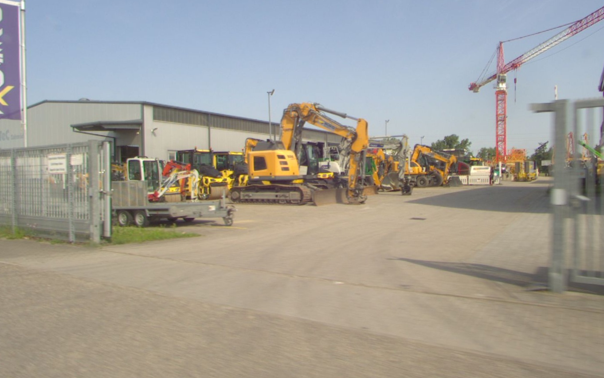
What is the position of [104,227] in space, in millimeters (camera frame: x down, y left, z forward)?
(775, 4189, 9341)

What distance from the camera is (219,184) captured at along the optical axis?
1051 inches

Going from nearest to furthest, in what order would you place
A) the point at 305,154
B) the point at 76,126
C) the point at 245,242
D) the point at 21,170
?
the point at 245,242 < the point at 21,170 < the point at 305,154 < the point at 76,126

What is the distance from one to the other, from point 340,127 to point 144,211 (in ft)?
34.4

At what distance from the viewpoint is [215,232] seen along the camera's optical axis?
10891mm

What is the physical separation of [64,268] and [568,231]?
7.22 m

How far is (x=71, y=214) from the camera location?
964 cm

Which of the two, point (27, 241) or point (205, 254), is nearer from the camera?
point (205, 254)

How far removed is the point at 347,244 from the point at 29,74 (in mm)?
9910

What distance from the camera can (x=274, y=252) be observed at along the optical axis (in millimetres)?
8218

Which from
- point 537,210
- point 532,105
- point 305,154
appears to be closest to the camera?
point 532,105

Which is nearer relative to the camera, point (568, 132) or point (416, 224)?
point (568, 132)

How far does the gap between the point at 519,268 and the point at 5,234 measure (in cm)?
1137

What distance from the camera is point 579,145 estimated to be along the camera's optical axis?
475cm

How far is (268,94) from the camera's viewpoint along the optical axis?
36.2 m

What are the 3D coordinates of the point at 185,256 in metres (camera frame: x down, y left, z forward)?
(1.16, 2.07, 7.82)

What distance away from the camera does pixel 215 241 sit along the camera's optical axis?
9.58 metres

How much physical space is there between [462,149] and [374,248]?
42.6 metres

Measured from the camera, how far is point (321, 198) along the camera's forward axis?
65.6 feet

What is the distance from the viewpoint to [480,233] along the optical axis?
1069 cm

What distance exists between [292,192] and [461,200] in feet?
28.6

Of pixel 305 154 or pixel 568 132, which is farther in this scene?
pixel 305 154

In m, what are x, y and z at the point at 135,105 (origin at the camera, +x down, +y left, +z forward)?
(-7.53, 15.66, 41.14)
